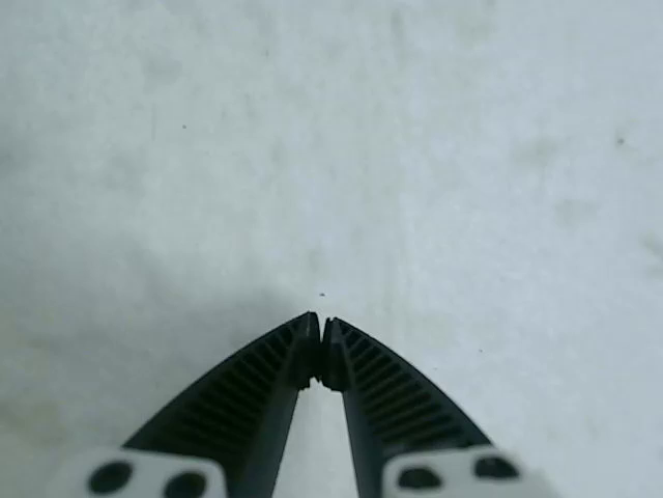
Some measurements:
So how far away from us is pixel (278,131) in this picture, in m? 0.143 m.
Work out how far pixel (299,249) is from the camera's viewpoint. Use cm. Maybe 14.1 cm.
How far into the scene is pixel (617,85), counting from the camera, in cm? 16.9 cm.
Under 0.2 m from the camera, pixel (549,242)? Yes.
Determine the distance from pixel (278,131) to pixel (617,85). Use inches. Estimated: 4.9 in.
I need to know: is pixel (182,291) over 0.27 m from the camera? No.
